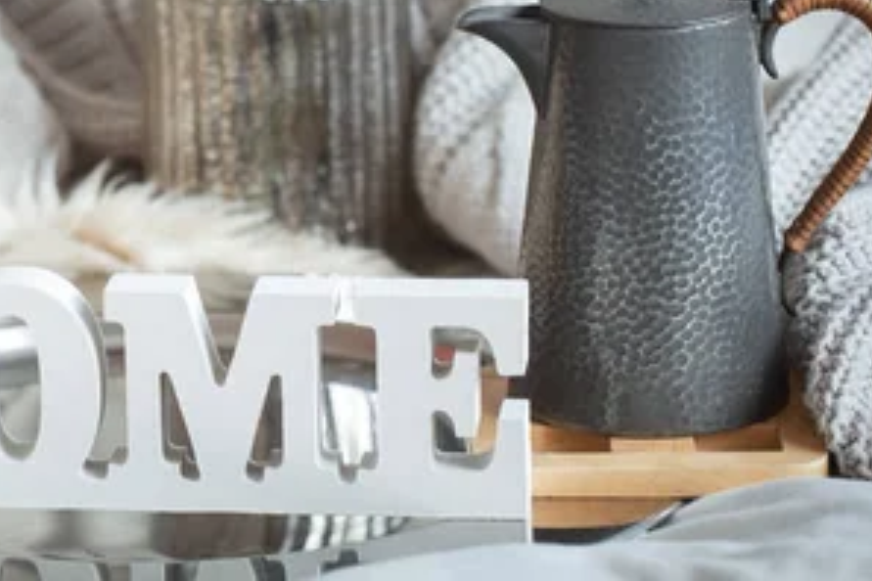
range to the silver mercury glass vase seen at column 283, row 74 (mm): 1572
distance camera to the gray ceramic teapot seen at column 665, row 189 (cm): 126
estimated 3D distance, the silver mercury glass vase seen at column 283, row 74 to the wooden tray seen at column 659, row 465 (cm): 37
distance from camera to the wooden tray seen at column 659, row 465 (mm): 1247
